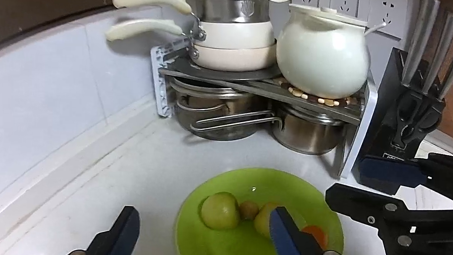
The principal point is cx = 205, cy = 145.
Operator: What are the coordinates, in inches, of the cream kettle in a camera-centered frame with axes x right, y down, z forward?
Robot: (6.1, -5.0, 10.4)
